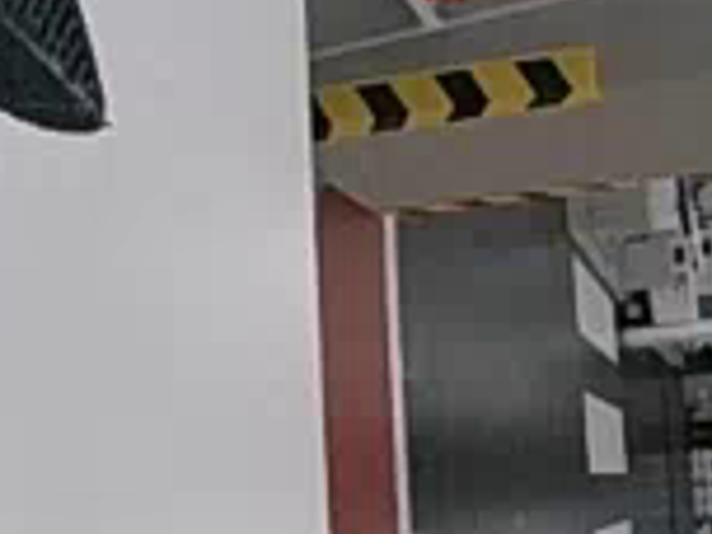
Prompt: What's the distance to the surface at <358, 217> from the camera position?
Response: It's about 308cm away.

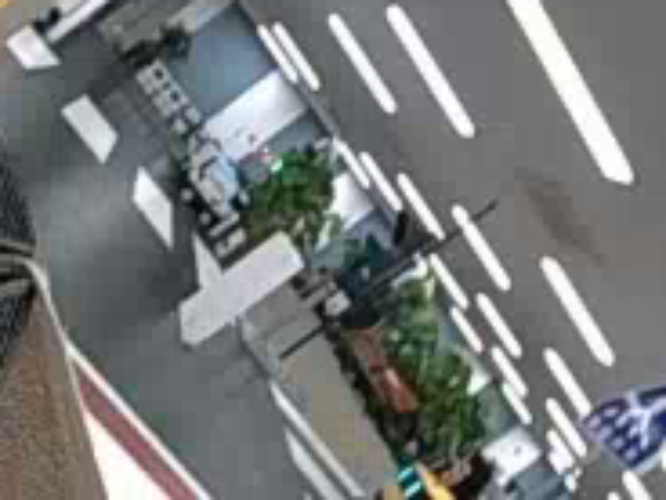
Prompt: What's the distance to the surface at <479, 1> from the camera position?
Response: It's about 481cm away.

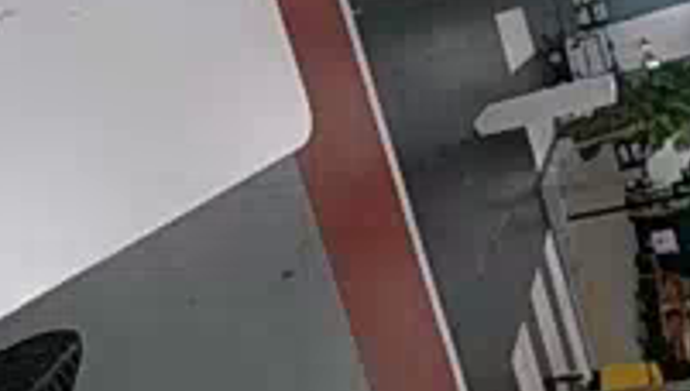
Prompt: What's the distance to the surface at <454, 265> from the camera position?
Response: It's about 381cm away.

